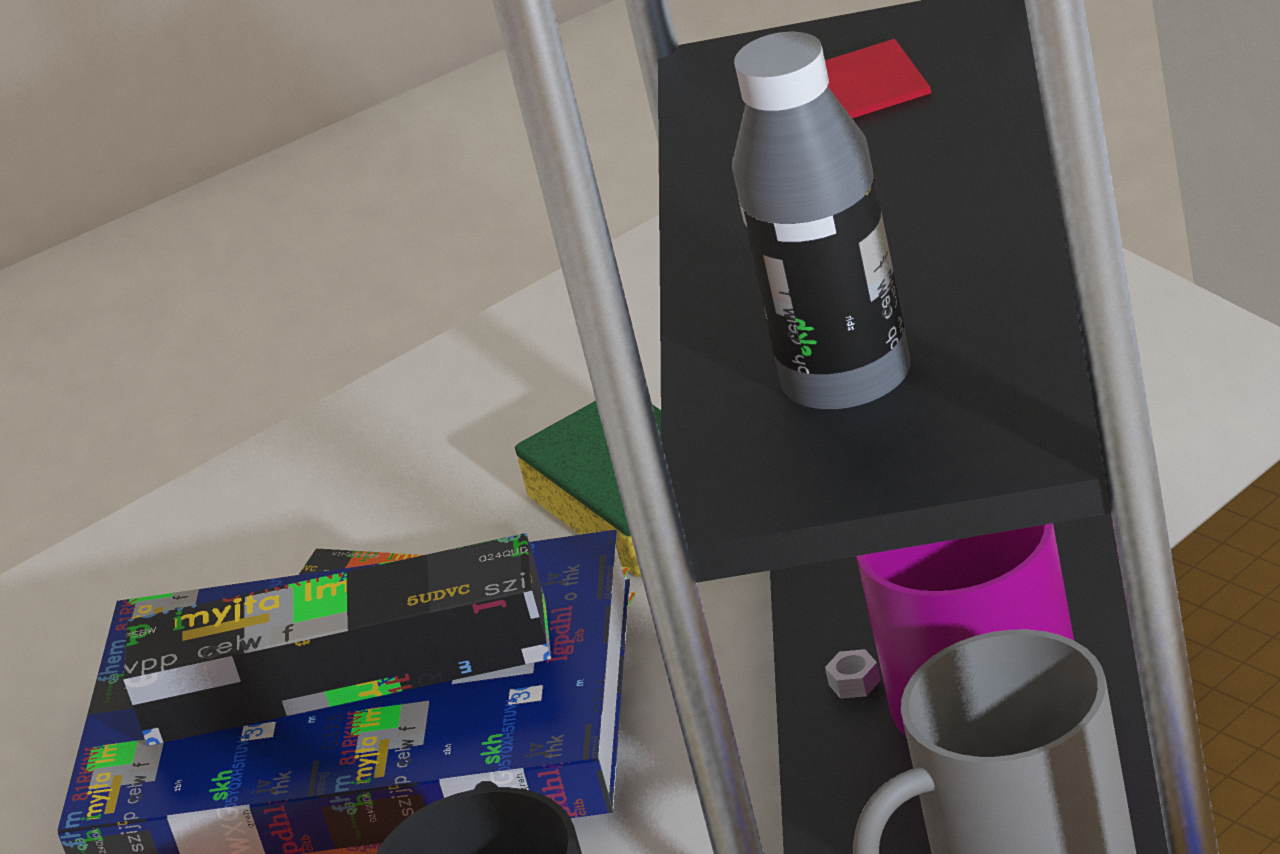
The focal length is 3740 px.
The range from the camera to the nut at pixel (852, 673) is 1.59 m.
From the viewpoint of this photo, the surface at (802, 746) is 1.56 m away.
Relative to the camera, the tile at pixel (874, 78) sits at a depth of 1.49 m.
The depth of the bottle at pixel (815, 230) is 1.27 m.
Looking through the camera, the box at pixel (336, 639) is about 1.58 m away.
